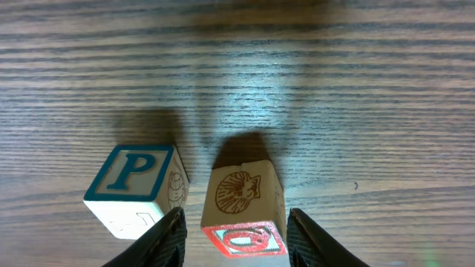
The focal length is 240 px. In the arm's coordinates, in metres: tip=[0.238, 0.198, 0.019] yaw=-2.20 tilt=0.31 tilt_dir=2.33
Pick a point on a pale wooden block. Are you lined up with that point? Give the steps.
Pale wooden block: pixel (139, 188)
Spot straight below the gripper: (234, 220)
Gap right in the image: about -0.037 m
Gap up in the image: about 0.012 m
Image right, in the arm's axes = (cos(yaw), sin(yaw)) = (cos(-2.20), sin(-2.20)) = (-0.589, -0.808)
Image up, in the arm's axes = (-sin(yaw), cos(yaw)) = (0.808, -0.589)
Move = gap right * image right + gap up * image up = -0.037 * (-0.589, -0.808) + 0.012 * (0.808, -0.589) = (0.031, 0.023) m
Target = tip + move = (0.238, 0.198) + (0.031, 0.023) = (0.269, 0.221) m
Distance to move = sqrt(0.031^2 + 0.023^2) = 0.039 m
Lined up (within 0.02 m)? 0.039 >= 0.02, so no
